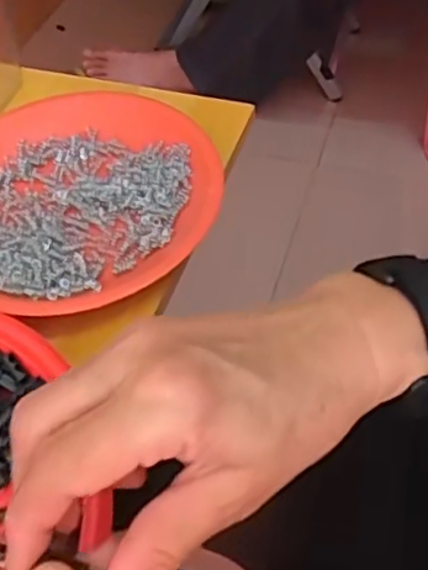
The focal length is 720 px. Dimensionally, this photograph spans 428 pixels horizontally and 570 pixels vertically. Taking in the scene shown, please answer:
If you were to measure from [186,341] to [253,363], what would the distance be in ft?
0.077

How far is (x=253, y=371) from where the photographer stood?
24.6 cm

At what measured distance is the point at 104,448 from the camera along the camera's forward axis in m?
0.232

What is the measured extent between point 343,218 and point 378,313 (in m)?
0.893

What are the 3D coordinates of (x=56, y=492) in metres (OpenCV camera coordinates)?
(-0.050, 0.064, 0.235)

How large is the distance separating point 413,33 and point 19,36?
94.0cm

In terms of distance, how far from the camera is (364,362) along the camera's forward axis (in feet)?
0.874

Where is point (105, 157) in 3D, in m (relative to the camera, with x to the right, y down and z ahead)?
(-0.078, -0.092, 0.504)

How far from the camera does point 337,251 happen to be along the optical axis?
111.2 centimetres

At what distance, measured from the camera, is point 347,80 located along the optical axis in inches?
52.64

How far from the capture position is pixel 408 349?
0.899 feet

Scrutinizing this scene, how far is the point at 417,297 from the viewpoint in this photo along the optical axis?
0.282m

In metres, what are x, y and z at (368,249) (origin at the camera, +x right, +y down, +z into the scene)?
(0.236, -0.059, 1.130)

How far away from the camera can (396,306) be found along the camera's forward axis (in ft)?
0.918

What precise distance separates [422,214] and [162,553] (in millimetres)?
1001

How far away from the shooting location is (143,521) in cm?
25.3
